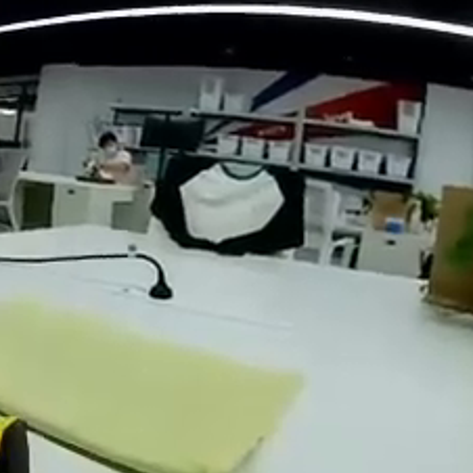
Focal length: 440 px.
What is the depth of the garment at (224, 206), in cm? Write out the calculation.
True span ~ 46.3 cm
Endpoints: (153, 197), (302, 217)
Span in the image = sqrt((302 - 153)**2 + (217 - 197)**2) = 150 px
Depth = focal length * true span / span in the image = 440 * 46.3 / 150 = 135.8 cm
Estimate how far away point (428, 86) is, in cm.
496.3
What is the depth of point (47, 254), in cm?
82.5
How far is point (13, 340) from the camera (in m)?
0.386
